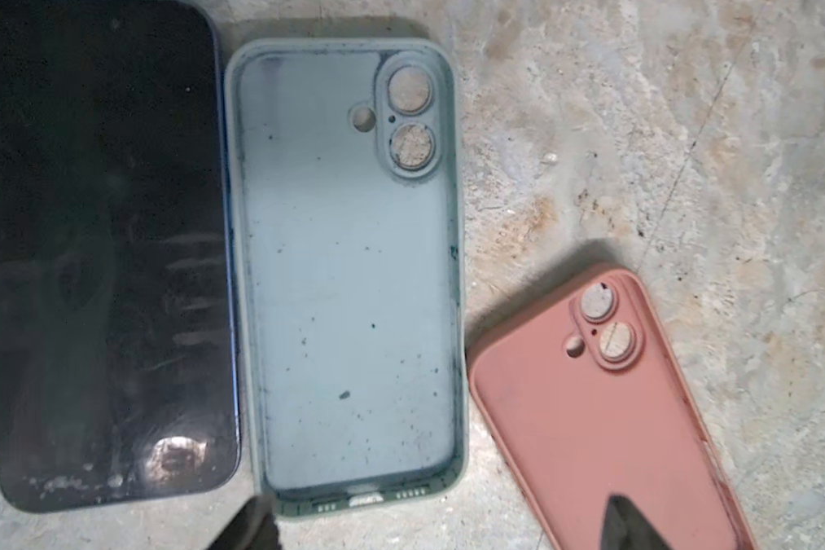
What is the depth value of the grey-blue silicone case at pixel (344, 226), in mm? 188 millimeters.
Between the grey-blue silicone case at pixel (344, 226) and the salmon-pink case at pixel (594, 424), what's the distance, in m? 0.121 meters.
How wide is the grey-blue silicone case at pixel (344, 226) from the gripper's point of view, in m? 0.076 meters.
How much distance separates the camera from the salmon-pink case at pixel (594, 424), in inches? 8.4 inches.
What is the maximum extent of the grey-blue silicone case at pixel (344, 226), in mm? 153 millimeters.
